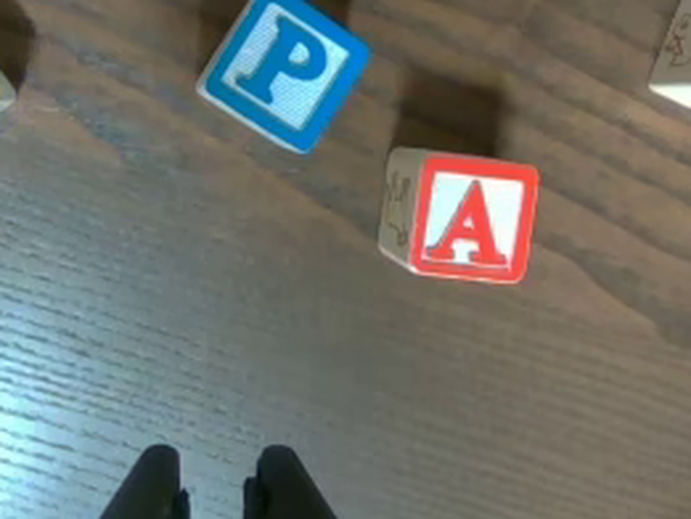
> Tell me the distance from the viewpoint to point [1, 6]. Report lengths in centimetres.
Roughly 20.8 centimetres.
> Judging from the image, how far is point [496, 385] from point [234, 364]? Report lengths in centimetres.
Roughly 7.5 centimetres.
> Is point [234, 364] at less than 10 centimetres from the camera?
Nope.
